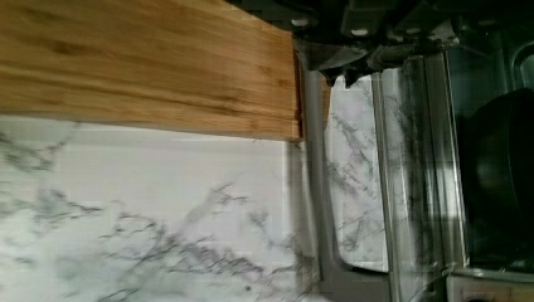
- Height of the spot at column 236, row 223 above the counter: 0 mm
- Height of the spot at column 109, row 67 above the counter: 16 mm
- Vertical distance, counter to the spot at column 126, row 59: 17 mm
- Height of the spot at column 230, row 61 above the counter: 18 mm
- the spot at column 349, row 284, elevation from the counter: 52 mm
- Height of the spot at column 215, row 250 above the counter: 0 mm
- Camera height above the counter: 242 mm
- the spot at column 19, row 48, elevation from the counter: 16 mm
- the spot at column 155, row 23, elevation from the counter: 17 mm
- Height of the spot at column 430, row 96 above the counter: 37 mm
